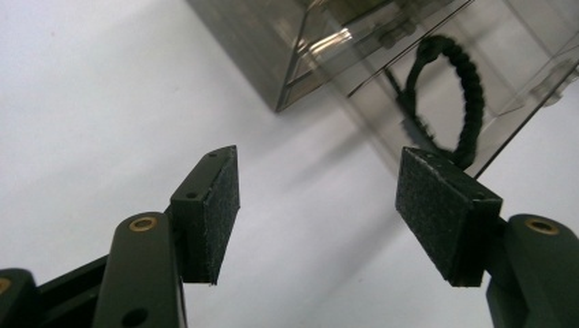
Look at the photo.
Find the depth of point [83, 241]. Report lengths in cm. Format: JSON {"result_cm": 17.5}
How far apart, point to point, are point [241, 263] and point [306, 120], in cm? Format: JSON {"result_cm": 11.1}
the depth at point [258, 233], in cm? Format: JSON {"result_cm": 19.4}
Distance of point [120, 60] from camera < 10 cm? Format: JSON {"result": false}
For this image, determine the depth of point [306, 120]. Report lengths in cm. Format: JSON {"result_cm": 22.4}
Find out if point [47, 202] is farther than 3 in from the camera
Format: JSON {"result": true}
